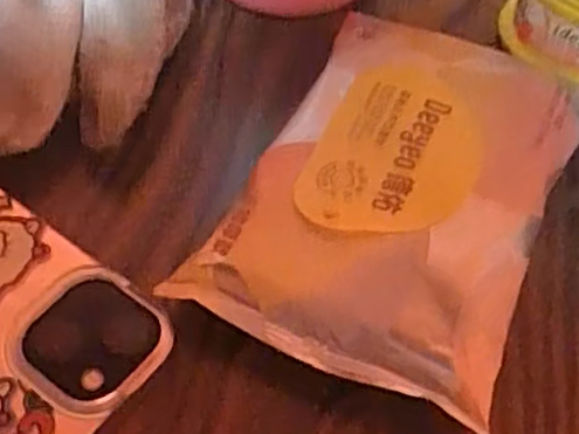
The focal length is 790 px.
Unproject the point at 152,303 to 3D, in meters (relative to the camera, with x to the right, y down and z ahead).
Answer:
(-0.036, 0.023, 0.207)

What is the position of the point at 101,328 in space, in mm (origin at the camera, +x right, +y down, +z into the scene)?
(-49, 29, 202)

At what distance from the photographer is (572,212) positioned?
0.25m

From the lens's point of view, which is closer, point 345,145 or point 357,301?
point 357,301

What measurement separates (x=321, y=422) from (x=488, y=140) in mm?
95

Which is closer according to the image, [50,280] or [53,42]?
[50,280]

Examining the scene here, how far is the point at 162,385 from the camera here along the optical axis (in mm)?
199

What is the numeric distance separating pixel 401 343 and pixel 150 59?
0.12 m

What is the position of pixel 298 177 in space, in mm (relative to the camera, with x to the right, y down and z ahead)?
(3, -11, 223)

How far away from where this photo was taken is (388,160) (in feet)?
0.74

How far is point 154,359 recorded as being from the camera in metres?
0.20

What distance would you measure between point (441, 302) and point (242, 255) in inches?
2.09

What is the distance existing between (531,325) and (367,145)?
0.07m

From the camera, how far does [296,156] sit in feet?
0.75

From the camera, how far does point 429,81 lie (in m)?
0.24

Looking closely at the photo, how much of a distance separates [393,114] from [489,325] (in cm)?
7.0

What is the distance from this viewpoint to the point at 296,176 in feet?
0.73

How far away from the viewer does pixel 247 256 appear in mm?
209

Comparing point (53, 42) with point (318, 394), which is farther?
point (53, 42)

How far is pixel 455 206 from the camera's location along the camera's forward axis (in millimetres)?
217
